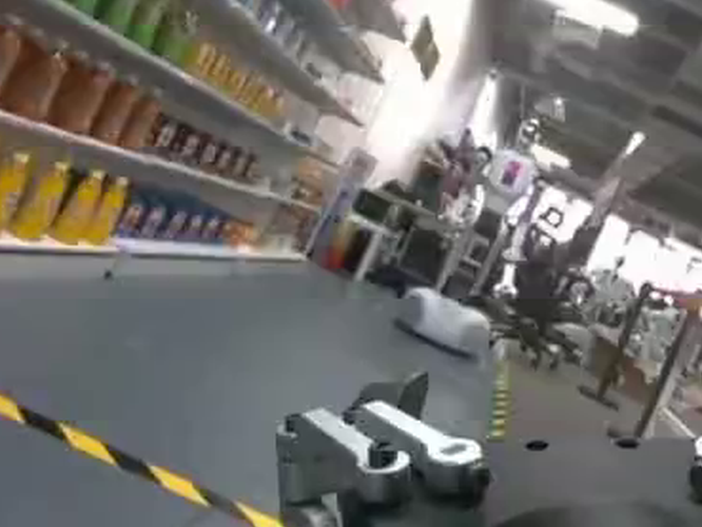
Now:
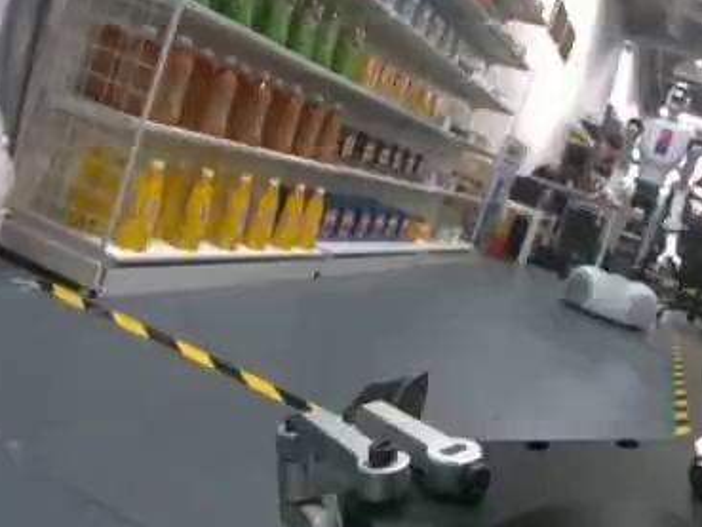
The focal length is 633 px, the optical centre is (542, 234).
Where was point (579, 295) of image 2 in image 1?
[412, 318]
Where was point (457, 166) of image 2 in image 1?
[296, 172]
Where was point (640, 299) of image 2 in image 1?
[473, 326]
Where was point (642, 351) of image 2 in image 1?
[471, 378]
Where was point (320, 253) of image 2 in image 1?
[115, 251]
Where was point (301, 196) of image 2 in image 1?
[97, 185]
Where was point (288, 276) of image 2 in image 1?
[68, 274]
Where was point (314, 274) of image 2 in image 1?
[105, 274]
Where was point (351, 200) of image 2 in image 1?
[161, 195]
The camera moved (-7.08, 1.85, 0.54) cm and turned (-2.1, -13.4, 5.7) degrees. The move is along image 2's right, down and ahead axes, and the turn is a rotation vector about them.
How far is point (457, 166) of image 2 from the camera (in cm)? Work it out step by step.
In image 1: (296, 172)
Lens distortion: small
Corrected for the turn = (296, 172) rotated by (2.1, 13.4, -5.7) degrees = (448, 169)
Parallax in x = 448 - 457 = -9 px, too small to triangulate
Depth ≈ 449.8 cm
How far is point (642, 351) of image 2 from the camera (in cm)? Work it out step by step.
In image 1: (471, 378)
Lens distortion: small
Corrected for the turn = (471, 378) rotated by (2.1, 13.4, -5.7) degrees = (633, 353)
Parallax in x = 633 - 642 = -9 px, too small to triangulate
Depth ≈ 350.2 cm
